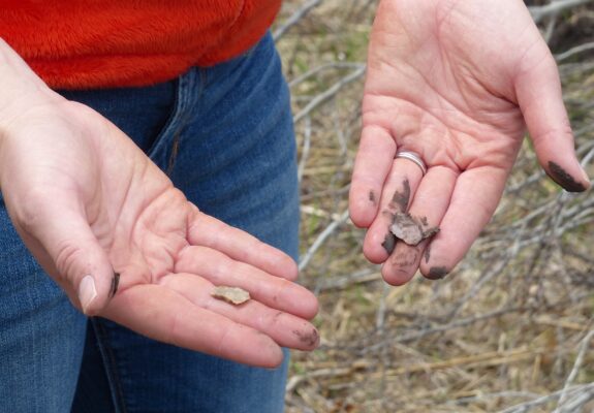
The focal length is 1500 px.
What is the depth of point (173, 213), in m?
0.717
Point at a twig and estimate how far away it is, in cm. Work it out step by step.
Position in the image: (329, 93)
Endpoints: (293, 119), (365, 67)
Size in pixels = sqrt((365 - 293)^2 + (119 - 67)^2) = 89 px
True size ≈ 8.1 cm
Depth = focal length * true size / size in pixels = 1500 * 8.1 / 89 = 136.5 cm
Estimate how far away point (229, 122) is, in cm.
79.2
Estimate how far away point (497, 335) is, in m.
1.308
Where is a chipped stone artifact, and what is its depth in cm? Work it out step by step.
Position in the image: (411, 228)
Endpoints: (392, 224), (435, 233)
Size in pixels = sqrt((435 - 392)^2 + (233 - 224)^2) = 44 px
True size ≈ 2.2 cm
Depth = focal length * true size / size in pixels = 1500 * 2.2 / 44 = 75.0 cm
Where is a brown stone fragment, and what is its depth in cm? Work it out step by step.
Position in the image: (230, 294)
Endpoints: (211, 292), (249, 297)
Size in pixels = sqrt((249 - 211)^2 + (297 - 292)^2) = 38 px
True size ≈ 1.8 cm
Depth = focal length * true size / size in pixels = 1500 * 1.8 / 38 = 71.1 cm
